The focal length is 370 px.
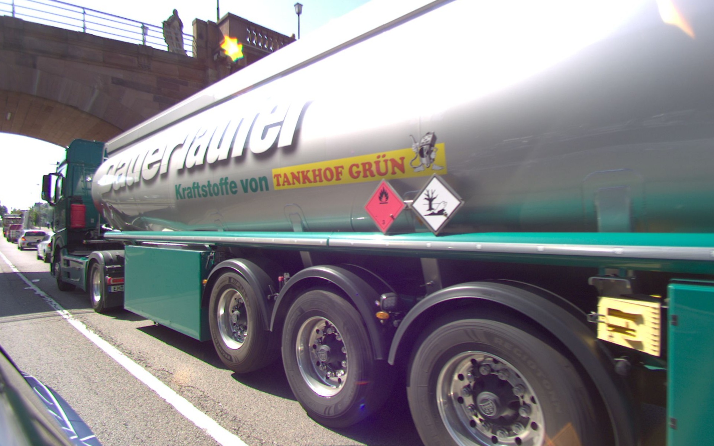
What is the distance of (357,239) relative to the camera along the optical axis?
2.54 meters

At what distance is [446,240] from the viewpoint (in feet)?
6.88

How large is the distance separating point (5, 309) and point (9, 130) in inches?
474

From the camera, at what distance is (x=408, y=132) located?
7.88 ft

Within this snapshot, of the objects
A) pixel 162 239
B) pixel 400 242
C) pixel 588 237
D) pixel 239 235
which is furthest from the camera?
pixel 162 239

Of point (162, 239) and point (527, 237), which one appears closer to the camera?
point (527, 237)

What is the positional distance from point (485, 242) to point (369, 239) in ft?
2.66

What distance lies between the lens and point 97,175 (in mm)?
8179

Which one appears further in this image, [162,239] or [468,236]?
[162,239]

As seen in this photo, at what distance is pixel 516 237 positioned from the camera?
1909 mm

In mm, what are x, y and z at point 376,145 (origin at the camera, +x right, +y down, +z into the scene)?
(177, -511, 2570)

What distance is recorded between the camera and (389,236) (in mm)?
2400

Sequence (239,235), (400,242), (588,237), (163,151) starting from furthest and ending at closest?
(163,151) > (239,235) > (400,242) > (588,237)

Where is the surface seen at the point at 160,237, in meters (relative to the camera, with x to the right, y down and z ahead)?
(-2.64, 0.21, 5.12)

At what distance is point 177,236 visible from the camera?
4695 mm

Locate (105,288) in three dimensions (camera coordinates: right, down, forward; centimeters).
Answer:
(-471, 124, 710)

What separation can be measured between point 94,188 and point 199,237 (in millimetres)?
5196

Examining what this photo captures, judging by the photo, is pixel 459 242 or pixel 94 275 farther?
pixel 94 275

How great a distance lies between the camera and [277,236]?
3.18m

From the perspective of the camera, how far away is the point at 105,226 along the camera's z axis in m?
8.65

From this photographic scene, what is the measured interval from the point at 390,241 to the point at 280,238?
113 centimetres

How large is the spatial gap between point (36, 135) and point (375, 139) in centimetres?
1954

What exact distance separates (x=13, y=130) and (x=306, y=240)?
18942mm
